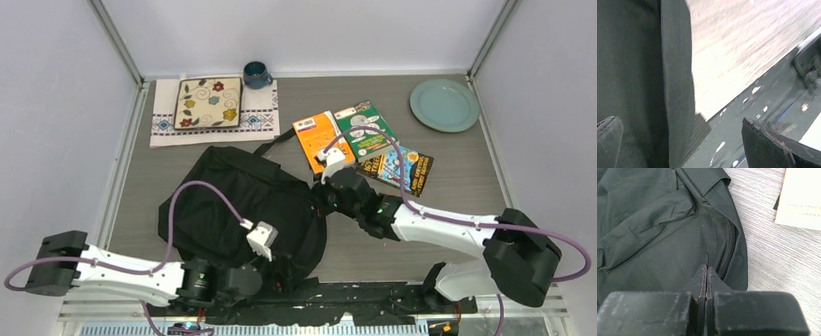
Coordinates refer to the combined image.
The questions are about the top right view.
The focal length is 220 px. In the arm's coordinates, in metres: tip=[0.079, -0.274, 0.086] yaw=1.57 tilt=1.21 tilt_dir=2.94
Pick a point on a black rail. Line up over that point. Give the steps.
Black rail: at (754, 111)
Where the gripper would land: (649, 135)
Offset right in the picture ≈ 0.136 m
Offset up in the picture ≈ 0.037 m
Picture right, in the arm's axes = (cos(yaw), sin(yaw)) = (cos(1.57), sin(1.57)) = (0.001, 1.000)
Picture up, in the arm's axes = (-sin(yaw), cos(yaw)) = (-1.000, 0.001)
Move = offset right × picture right + offset up × picture up = 0.136 × (0.001, 1.000) + 0.037 × (-1.000, 0.001) = (-0.037, 0.136) m
New position = tip + move = (0.079, -0.274) + (-0.037, 0.136) = (0.042, -0.138) m
Distance to move = √((-0.037)² + 0.136²) = 0.141 m
Lined up to begin with (within 0.02 m)? 0.141 ≥ 0.02, so no
